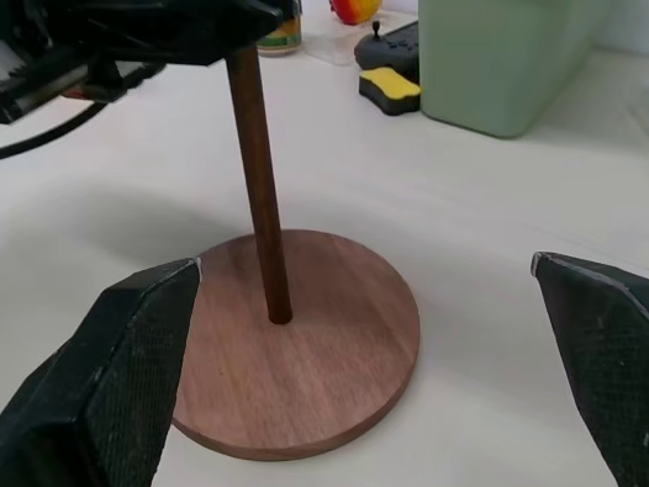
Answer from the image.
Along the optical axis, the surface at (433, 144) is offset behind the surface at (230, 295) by 5.6 inches.
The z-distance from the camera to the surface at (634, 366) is 2.8 inches.
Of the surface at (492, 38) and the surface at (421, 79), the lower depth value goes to the surface at (492, 38).
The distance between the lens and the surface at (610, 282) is 3.0 inches.
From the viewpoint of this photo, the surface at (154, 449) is 3.1 inches away.
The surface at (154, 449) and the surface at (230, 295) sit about 6.7 inches from each other.
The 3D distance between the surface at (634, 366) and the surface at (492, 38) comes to 13.1 inches.
